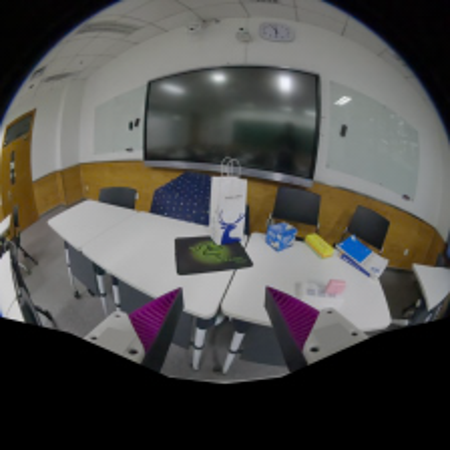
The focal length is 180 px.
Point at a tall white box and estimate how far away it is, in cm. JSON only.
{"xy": [228, 207], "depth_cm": 72.1}
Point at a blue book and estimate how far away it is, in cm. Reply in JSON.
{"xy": [362, 254], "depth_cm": 71.1}
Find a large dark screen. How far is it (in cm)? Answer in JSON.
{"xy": [232, 121], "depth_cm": 145.9}
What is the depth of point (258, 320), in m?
0.457
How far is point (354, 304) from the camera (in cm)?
46.8
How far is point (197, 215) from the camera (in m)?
1.337
